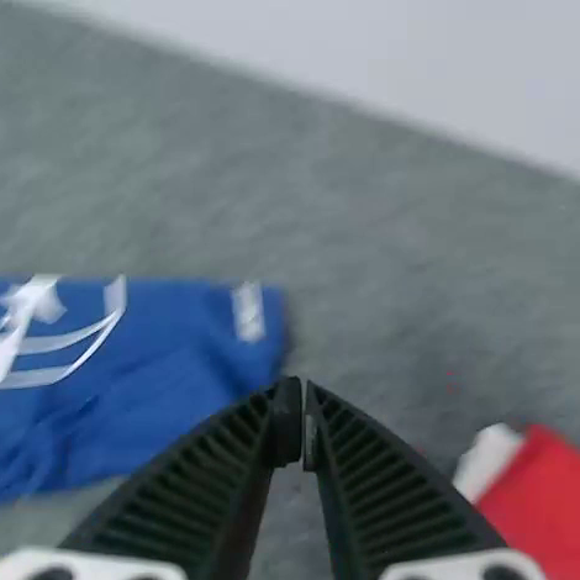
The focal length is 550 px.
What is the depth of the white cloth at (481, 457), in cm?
35.8
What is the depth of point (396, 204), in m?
0.462
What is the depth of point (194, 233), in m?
0.401
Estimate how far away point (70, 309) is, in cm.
35.2
